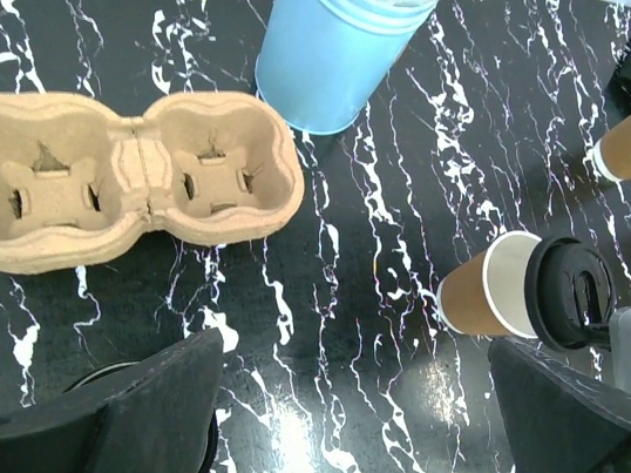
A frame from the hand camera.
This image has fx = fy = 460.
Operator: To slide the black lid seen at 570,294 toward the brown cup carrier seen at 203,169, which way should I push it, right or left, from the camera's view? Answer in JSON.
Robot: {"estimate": "left"}
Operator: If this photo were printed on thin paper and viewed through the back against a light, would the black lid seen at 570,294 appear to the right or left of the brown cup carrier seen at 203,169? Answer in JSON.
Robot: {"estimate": "left"}
